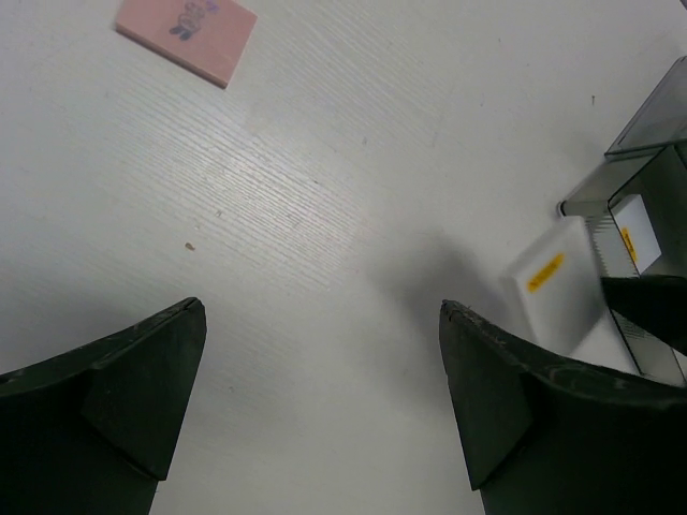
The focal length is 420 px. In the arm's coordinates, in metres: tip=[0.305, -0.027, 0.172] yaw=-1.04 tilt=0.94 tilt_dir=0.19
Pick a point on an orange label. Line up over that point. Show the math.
Orange label: at (544, 274)
Spot straight below the gripper: (234, 281)
Error right in the image ≈ 0.161 m
Error up in the image ≈ 0.008 m
Image right, in the arm's axes = (cos(yaw), sin(yaw)) = (cos(-1.04), sin(-1.04)) = (0.506, -0.862)
Image up, in the arm's axes = (-sin(yaw), cos(yaw)) = (0.862, 0.506)
Move = error right · image right + error up · image up = 0.161 · (0.506, -0.862) + 0.008 · (0.862, 0.506) = (0.088, -0.135) m
Goal = tip + move = (0.305, -0.027) + (0.088, -0.135) = (0.393, -0.162) m
Length of the move = √(0.088² + (-0.135)²) = 0.161 m
Already lined up (within 0.02 m)? 0.161 ≥ 0.02, so no
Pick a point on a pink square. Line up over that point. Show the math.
Pink square: at (201, 34)
Spot straight below the gripper: (234, 281)
Error right in the image ≈ -0.024 m
Error up in the image ≈ 0.163 m
Image right, in the arm's axes = (cos(yaw), sin(yaw)) = (cos(-1.04), sin(-1.04)) = (0.506, -0.862)
Image up, in the arm's axes = (-sin(yaw), cos(yaw)) = (0.862, 0.506)
Move = error right · image right + error up · image up = -0.024 · (0.506, -0.862) + 0.163 · (0.862, 0.506) = (0.128, 0.103) m
Goal = tip + move = (0.305, -0.027) + (0.128, 0.103) = (0.433, 0.076) m
Length of the move = √(0.128² + 0.103²) = 0.164 m
Already lined up (within 0.02 m)? 0.164 ≥ 0.02, so no
